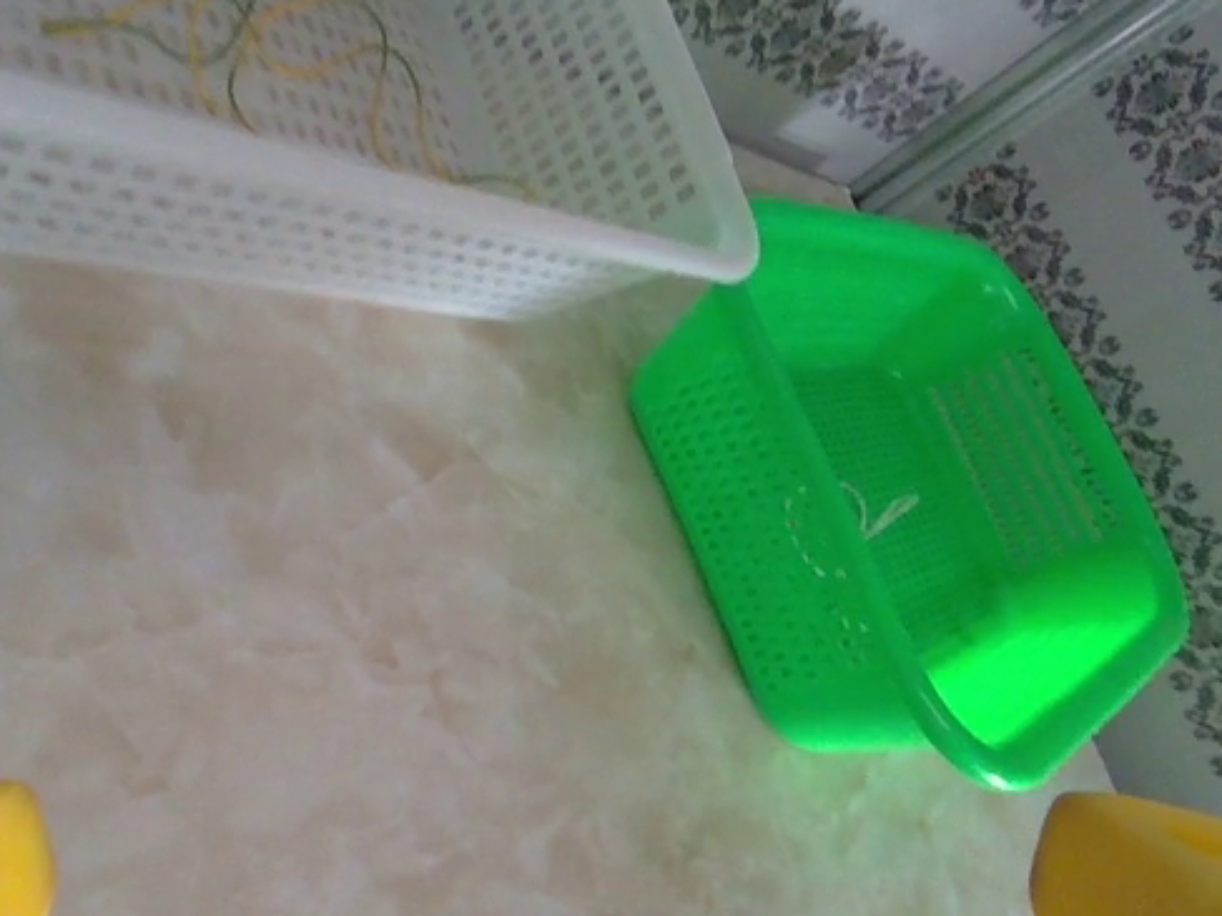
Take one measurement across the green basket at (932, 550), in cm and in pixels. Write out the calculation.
Actual size ≈ 25.9 cm
Edges: (754, 207), (1040, 779)
Size in pixels = √((1040 - 754)² + (779 - 207)²) = 640 px
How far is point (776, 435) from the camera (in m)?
0.39
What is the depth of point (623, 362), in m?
0.48
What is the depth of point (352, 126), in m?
0.42
